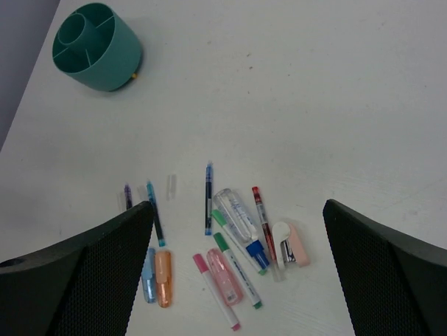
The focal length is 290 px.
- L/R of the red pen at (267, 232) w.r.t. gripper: right
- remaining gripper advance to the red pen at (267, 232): 4.5in
